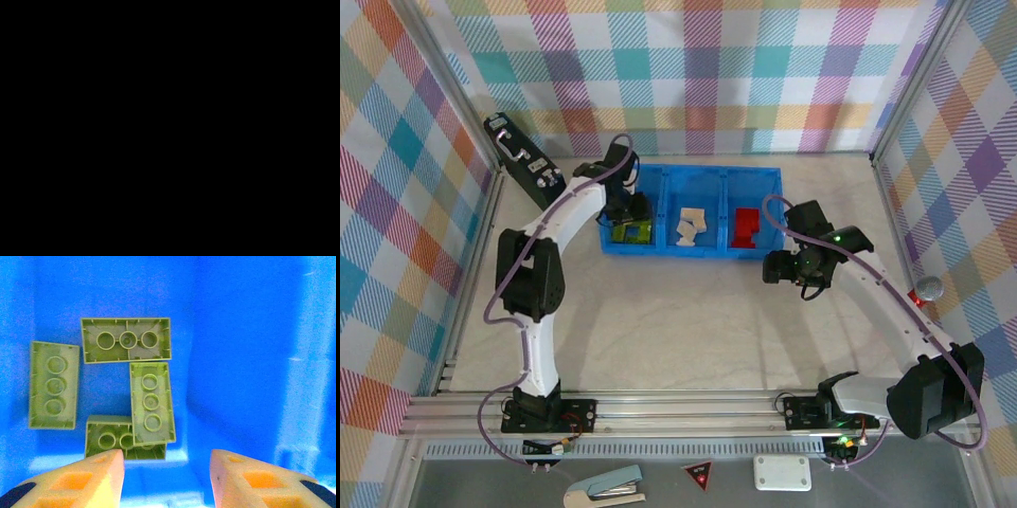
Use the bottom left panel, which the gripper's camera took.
### Give the 3D distance separating the blue floor at 246,361 and pixel 242,486. (in cm)
About 7.6 cm

### The blue floor at 246,361 vs pixel 242,486: how much deeper into the scene is the first? (in cm)
About 5.8 cm

### How far is pixel 299,482 from me, looking through this camera? (in cm)
About 6.2 cm

